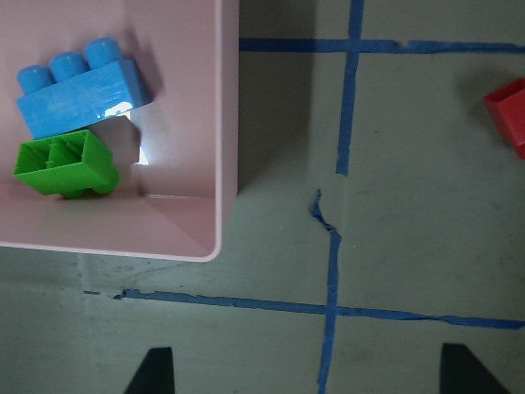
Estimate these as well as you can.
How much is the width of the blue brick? 2.2 inches
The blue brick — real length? 3.9 inches
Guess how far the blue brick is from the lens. 13.5 inches
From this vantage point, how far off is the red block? 12.4 inches
